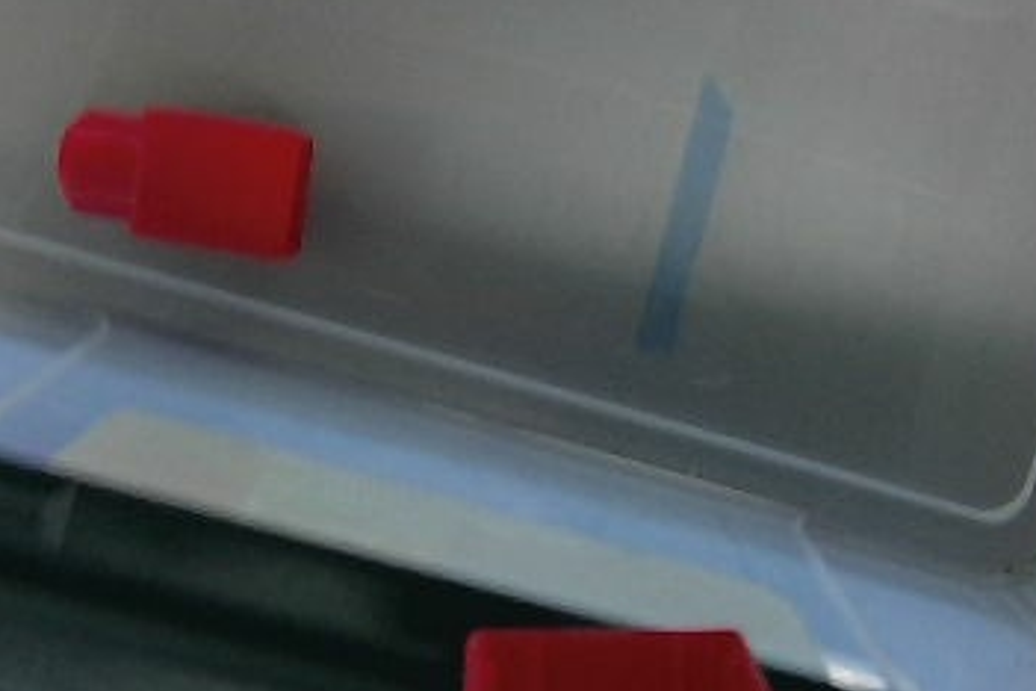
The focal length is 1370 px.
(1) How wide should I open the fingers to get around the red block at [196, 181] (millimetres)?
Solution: 30 millimetres
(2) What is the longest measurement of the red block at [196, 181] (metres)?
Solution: 0.059 metres
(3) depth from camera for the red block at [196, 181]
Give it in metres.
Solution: 0.320 metres
